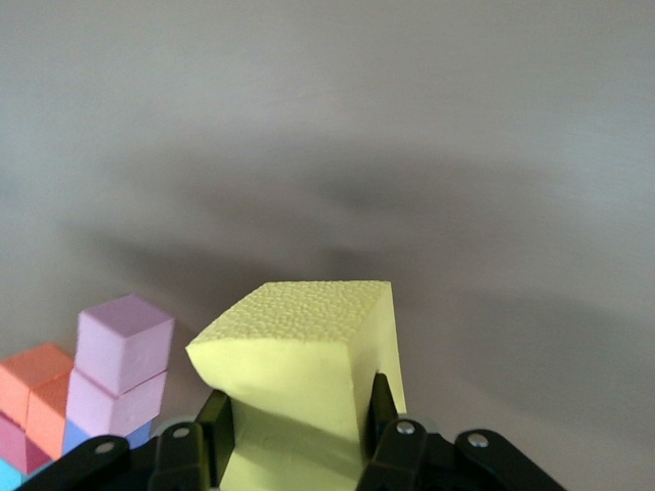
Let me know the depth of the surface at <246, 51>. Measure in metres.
0.31 metres.
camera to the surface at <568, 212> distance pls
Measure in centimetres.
24 centimetres.
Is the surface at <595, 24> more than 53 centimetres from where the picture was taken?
Nope.
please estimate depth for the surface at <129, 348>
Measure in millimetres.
351 millimetres.
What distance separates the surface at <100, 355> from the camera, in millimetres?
359 millimetres.
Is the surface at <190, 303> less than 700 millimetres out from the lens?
Yep.
